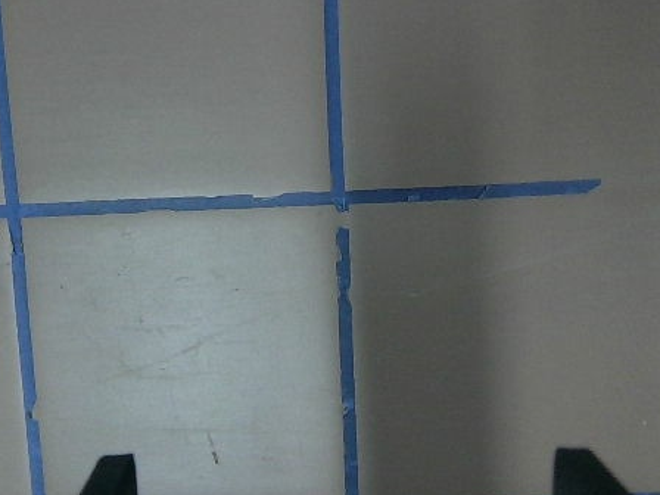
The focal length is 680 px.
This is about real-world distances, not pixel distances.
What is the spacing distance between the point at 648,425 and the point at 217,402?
324 mm

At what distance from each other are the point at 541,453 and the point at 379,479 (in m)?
0.124

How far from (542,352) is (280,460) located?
21.3 cm

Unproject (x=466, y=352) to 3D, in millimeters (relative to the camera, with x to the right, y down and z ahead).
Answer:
(101, 78, 518)

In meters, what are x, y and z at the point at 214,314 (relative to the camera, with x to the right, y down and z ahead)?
(-0.087, 0.050, 0.508)

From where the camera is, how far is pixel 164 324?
509 mm

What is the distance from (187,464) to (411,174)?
0.915ft

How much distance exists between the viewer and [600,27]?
0.482 m

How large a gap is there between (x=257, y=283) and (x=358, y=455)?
0.504ft

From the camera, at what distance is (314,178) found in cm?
49.4

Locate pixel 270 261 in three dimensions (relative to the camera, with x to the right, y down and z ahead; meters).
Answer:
(-0.044, 0.010, 0.503)

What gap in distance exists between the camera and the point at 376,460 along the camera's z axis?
53.0 centimetres

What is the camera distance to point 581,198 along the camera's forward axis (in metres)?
0.501

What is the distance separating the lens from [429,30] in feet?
1.570

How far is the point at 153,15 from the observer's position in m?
0.471

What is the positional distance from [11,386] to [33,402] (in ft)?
0.069

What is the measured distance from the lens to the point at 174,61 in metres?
0.477

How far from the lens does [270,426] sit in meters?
0.523
